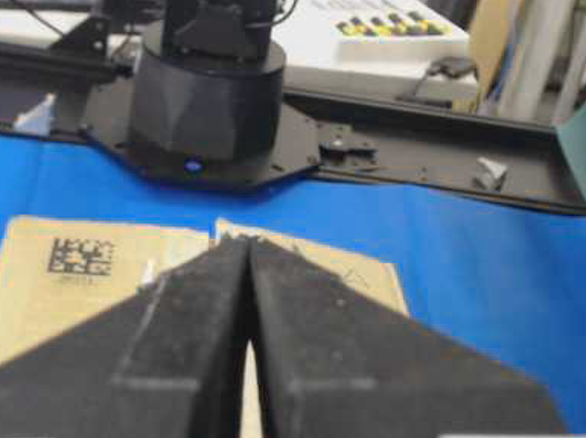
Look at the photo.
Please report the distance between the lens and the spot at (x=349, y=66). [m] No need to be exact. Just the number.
1.23

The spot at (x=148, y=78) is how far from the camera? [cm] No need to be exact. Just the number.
78

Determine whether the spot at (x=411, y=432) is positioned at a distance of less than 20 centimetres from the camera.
Yes

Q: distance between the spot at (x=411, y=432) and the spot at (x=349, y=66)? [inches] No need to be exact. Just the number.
46

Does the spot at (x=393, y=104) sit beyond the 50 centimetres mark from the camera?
Yes

